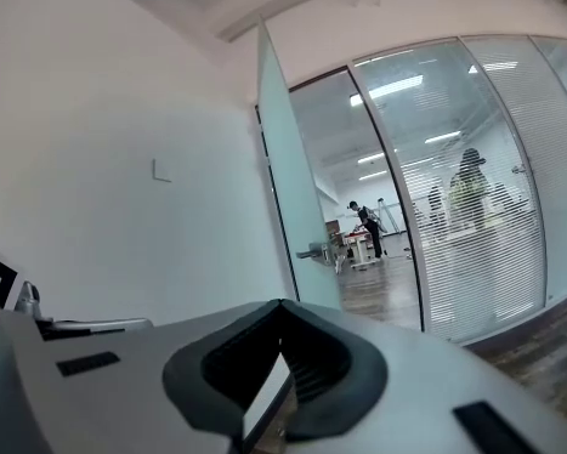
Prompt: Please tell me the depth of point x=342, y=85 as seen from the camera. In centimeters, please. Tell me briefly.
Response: In this image, the depth of point x=342, y=85 is roughly 120.8 cm.

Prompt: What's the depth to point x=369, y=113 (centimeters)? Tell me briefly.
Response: Relative to the camera, point x=369, y=113 sits at a depth of 112.7 cm.

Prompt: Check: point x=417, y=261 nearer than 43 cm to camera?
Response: No.

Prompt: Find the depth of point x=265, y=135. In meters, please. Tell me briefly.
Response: Seen from the camera, point x=265, y=135 lies at a depth of 1.423 m.

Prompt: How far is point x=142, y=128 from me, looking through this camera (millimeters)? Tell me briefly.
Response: The z-distance from the camera to point x=142, y=128 is 579 mm.

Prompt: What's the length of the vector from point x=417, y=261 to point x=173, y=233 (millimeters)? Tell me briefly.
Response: Point x=173, y=233 lies at a distance from point x=417, y=261 of about 1392 mm.

